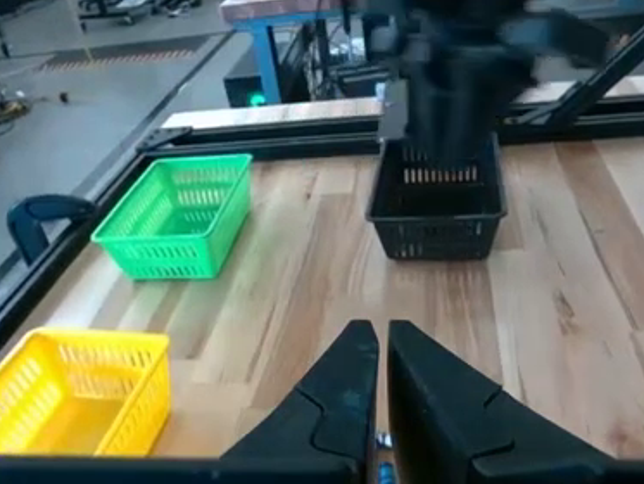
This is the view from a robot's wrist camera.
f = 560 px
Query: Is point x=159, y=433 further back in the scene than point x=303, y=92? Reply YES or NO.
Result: NO.
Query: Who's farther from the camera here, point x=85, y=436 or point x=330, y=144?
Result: It would be point x=330, y=144.
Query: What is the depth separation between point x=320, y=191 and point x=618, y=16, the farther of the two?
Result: Close to 2.774 m.
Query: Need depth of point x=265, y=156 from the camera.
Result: 0.704 m.
